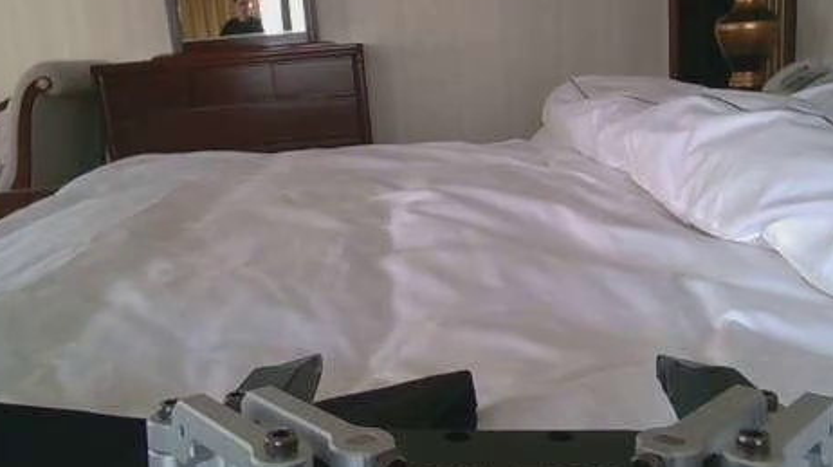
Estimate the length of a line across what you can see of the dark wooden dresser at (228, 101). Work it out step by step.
Actual size ≈ 114.0 cm
Edge pixels: (102, 111), (365, 92)
Size in the image = √((365 − 102)² + (111 − 92)²) = 264 px
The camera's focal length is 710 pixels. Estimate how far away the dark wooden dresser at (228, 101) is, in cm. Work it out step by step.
Distance from the camera = focal length × actual size ÷ size in the image = 710 × 114.0 ÷ 264 = 306.6 cm
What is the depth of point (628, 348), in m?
0.536
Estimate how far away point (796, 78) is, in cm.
210.9
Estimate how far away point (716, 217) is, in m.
0.737
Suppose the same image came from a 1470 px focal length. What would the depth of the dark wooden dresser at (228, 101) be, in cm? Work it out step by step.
Distance from the camera = focal length × actual size ÷ size in the image = 1470 × 114.0 ÷ 264 = 634.8 cm
